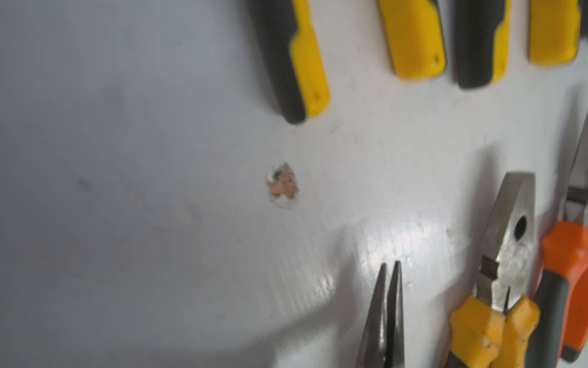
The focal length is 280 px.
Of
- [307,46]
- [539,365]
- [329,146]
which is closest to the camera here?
[307,46]

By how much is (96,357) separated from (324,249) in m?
0.069

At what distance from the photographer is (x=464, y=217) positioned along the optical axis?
0.112 meters

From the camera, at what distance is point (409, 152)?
99 millimetres

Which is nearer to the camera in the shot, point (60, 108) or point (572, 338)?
point (60, 108)

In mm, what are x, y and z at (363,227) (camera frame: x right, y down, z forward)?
(27, 15, 99)

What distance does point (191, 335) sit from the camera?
0.294 feet

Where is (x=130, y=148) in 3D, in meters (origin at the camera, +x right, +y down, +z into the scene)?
(-0.038, -0.007, 0.080)

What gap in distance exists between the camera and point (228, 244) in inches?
3.48

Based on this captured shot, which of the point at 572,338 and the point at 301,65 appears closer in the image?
the point at 301,65

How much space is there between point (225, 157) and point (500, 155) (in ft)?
0.379

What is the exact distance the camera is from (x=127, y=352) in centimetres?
8.6

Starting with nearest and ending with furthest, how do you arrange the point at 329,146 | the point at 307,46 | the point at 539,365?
the point at 307,46 → the point at 329,146 → the point at 539,365

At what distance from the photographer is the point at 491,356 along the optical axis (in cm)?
10.6

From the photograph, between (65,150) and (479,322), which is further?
(479,322)

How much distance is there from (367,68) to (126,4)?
0.061m

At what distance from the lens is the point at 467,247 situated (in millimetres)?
117

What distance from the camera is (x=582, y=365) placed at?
0.584 feet

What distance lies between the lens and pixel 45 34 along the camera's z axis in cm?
7.4

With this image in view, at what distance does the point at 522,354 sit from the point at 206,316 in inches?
6.09

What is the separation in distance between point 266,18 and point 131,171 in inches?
1.88

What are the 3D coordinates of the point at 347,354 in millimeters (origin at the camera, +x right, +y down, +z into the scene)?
(22, 66, 106)

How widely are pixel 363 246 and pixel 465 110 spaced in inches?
2.58
